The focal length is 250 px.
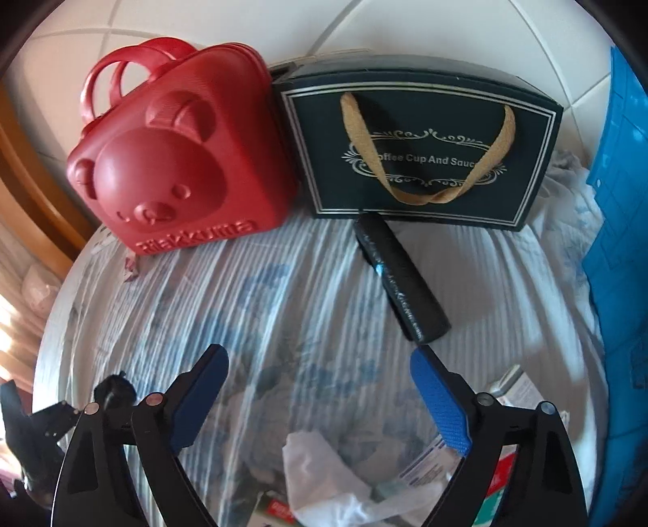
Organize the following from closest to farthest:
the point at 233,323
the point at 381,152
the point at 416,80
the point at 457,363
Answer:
the point at 416,80
the point at 457,363
the point at 381,152
the point at 233,323

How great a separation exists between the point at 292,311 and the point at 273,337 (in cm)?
3.3

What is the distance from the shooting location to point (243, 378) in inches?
8.69

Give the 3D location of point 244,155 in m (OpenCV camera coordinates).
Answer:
(-0.068, -0.110, 0.202)

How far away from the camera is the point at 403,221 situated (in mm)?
280

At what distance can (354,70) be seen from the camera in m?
0.151

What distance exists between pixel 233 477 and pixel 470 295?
0.945 feet

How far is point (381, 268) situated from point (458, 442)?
186mm

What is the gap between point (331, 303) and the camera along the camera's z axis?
0.246m

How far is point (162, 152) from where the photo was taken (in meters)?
0.177

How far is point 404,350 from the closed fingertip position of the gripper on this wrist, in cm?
11.1

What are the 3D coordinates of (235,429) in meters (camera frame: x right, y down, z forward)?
(-0.078, 0.143, 0.193)

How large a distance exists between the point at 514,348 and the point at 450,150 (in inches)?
7.66

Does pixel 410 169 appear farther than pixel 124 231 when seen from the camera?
No

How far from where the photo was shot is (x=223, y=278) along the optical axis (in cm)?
29.3

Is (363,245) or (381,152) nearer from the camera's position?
(381,152)

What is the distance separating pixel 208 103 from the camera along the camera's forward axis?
153 mm

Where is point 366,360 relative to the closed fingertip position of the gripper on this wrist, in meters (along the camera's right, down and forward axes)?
(0.041, 0.037, 0.079)

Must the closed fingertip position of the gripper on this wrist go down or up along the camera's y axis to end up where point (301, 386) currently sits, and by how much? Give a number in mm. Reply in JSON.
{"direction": "down", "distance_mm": 61}

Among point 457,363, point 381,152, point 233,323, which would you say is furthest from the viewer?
point 233,323

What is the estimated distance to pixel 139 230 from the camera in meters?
0.268

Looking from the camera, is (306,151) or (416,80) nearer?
(416,80)

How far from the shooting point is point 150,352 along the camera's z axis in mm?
256

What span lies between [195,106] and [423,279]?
9.82 inches

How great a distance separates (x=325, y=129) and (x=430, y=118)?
96 mm

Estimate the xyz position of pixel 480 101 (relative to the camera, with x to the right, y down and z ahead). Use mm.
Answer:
(133, -144, 136)

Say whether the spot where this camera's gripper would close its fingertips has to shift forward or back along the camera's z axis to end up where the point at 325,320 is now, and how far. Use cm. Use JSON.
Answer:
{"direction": "forward", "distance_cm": 10.9}
